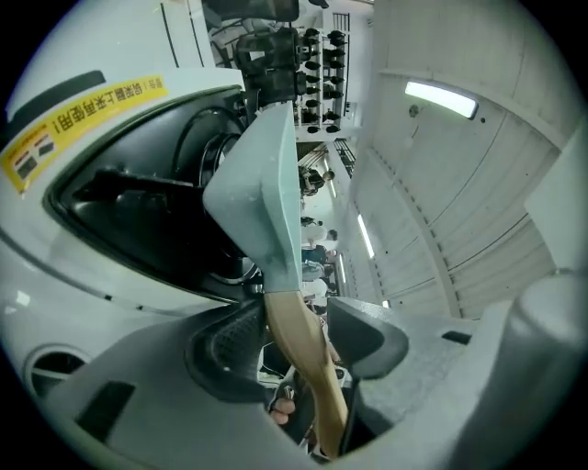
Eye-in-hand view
I want to know how far the point at (x=401, y=133) is from the camera.
A. 1.8 metres
B. 1.1 metres
A. 1.8 metres
Is it the point at (x=368, y=111) or the point at (x=412, y=298) that's closer to the camera?
A. the point at (x=368, y=111)
B. the point at (x=412, y=298)
B. the point at (x=412, y=298)
how far away is the point at (x=407, y=125) from the camera in this shot
A. 0.7 metres
B. 1.6 metres
B. 1.6 metres
What depth would a depth sensor at the camera report for the point at (x=417, y=195)?
A. 3.1 metres
B. 1.8 metres
B. 1.8 metres
Looking at this photo, what's the depth of the point at (x=399, y=184)?
A. 0.3 metres
B. 0.5 metres
C. 2.1 metres
D. 1.1 metres
C. 2.1 metres
How much distance lies between the point at (x=412, y=298) and the point at (x=309, y=253), point to point?
A. 4.1 metres
B. 1.3 metres
C. 2.3 metres
C. 2.3 metres
